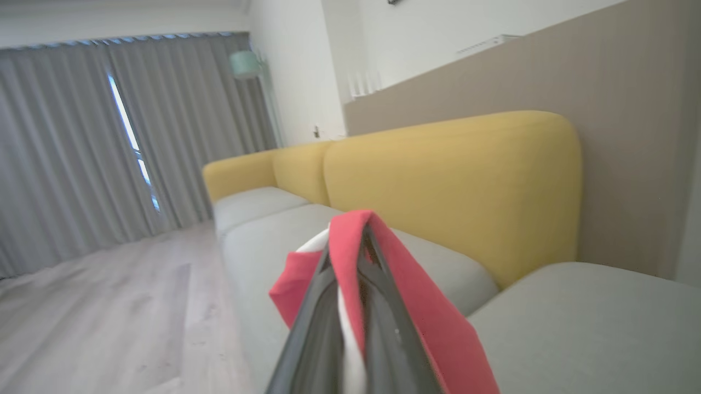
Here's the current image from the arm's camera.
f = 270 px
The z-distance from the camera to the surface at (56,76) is 240.1 centimeters.
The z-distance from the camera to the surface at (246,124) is 330.5 centimeters.
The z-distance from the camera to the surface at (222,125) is 317.0 centimeters.
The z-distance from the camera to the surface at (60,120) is 246.8 centimeters.
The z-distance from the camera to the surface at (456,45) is 123.6 centimeters.
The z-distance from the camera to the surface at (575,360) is 33.0 centimeters.
